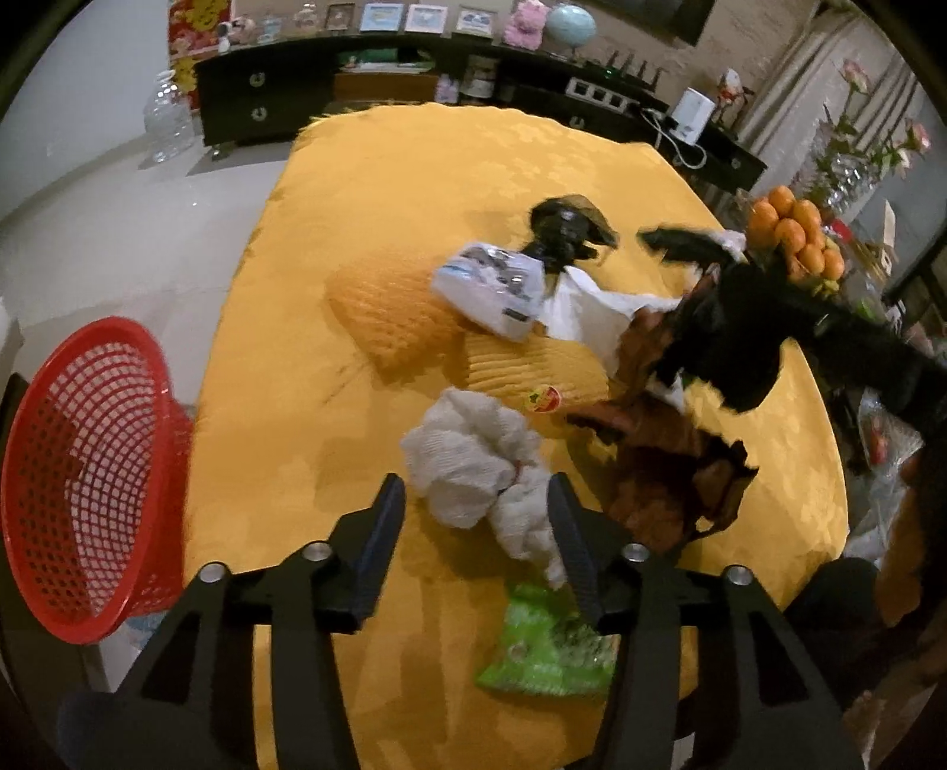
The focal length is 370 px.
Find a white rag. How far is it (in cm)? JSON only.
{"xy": [473, 468], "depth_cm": 13.6}
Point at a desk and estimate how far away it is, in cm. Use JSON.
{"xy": [414, 178], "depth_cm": 28.6}
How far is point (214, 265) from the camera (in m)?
0.672
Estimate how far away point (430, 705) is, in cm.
11.3
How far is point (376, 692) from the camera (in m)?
0.111
